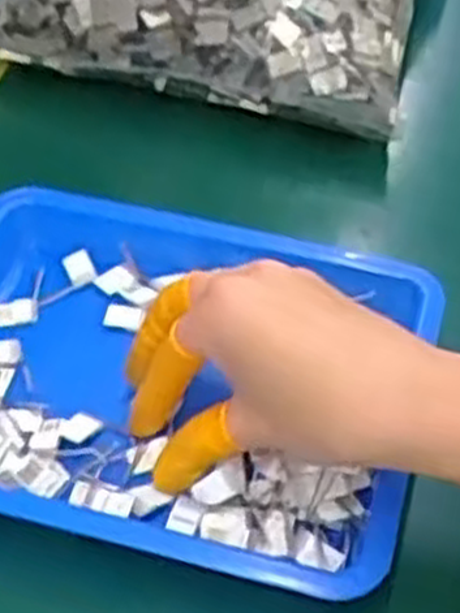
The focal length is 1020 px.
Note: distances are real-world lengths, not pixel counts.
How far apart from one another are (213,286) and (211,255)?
0.411 ft

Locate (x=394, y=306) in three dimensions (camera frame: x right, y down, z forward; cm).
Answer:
(7.4, 0.0, 45.9)

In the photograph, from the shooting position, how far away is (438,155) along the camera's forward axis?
0.554m

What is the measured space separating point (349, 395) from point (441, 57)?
1.244 feet

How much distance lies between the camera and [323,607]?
349 mm

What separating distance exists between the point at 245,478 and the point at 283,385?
0.067 metres

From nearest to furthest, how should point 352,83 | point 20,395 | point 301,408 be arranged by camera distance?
point 301,408 → point 20,395 → point 352,83

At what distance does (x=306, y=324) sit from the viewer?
34.5 centimetres

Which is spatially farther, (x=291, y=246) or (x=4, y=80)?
(x=4, y=80)

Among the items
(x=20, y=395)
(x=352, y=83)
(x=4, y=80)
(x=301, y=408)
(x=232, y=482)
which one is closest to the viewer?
(x=301, y=408)

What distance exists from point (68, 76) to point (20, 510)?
309 mm

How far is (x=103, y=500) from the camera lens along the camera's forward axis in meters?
0.388

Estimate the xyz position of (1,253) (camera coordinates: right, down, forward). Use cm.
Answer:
(-10.9, -2.5, 49.1)

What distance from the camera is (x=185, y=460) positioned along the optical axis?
1.284 feet

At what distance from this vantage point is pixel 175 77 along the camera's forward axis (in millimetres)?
564

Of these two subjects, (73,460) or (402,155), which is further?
(402,155)

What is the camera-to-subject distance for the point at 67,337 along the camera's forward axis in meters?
0.463

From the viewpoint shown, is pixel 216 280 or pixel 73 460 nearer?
pixel 216 280

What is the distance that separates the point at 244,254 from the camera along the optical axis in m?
0.471

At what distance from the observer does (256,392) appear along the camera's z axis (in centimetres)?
35.3

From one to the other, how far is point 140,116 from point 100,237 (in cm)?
13.5

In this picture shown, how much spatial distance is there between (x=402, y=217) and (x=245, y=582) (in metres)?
0.247

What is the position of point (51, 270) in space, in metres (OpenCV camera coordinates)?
(-0.084, -0.017, 0.487)
